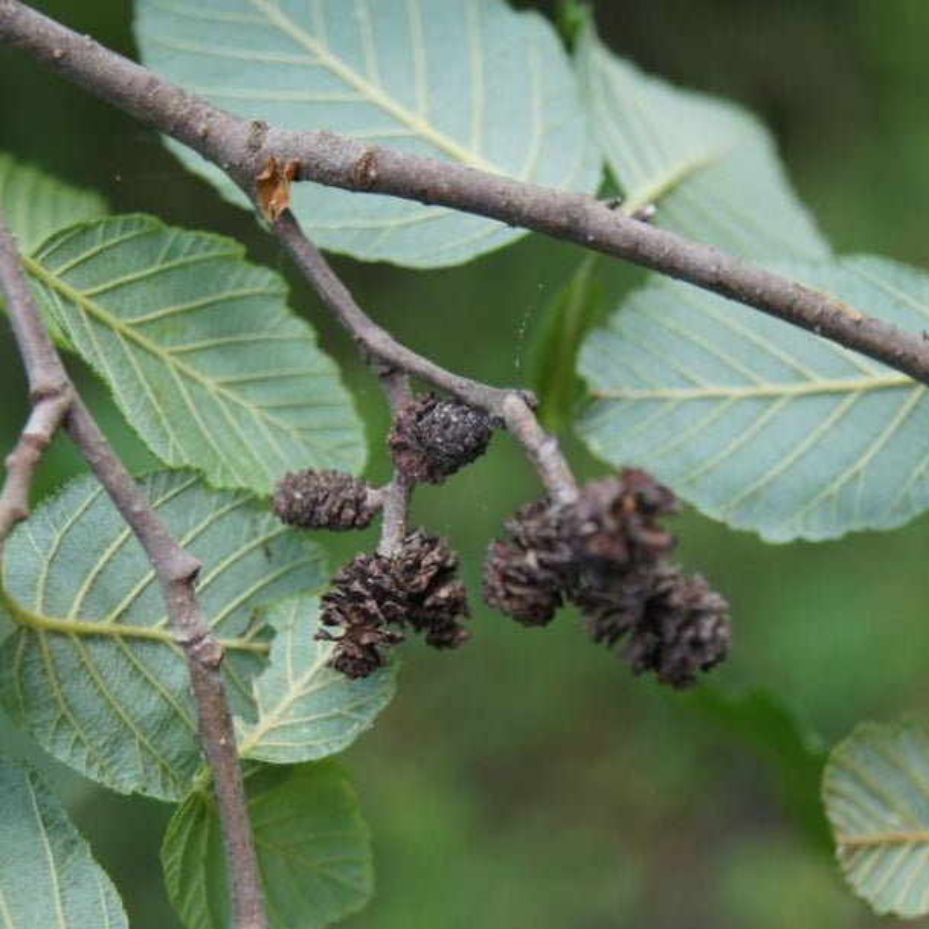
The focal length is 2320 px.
The green leaf seen at (x=784, y=406) or the cluster of alder cones seen at (x=517, y=568): which one is farther away from the camera? The green leaf lies farther out.
Would you say pixel (x=107, y=313) sits under 40 cm away from the camera? Write 1 for yes and 0 for no. 1
the camera and pixel (x=793, y=356) more than 20 cm apart? Write 1 for yes and 0 for no. 1
Determine whether pixel (x=429, y=420) is located at a distance greater than 50 cm from the camera. Write 1 for yes and 0 for no. 0
Next, the distance between the green leaf seen at (x=784, y=406) and the cluster of alder cones seen at (x=517, y=568). (in cm) 8.1 cm or so.
